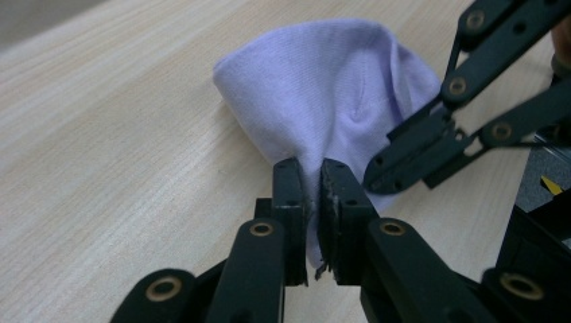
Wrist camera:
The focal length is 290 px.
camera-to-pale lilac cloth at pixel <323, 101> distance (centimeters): 10
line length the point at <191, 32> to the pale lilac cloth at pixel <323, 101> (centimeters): 10
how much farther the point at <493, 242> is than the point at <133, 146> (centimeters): 2
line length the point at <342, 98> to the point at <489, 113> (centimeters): 13
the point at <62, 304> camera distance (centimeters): 10
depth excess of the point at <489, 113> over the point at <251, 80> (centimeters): 9
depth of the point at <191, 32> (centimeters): 16
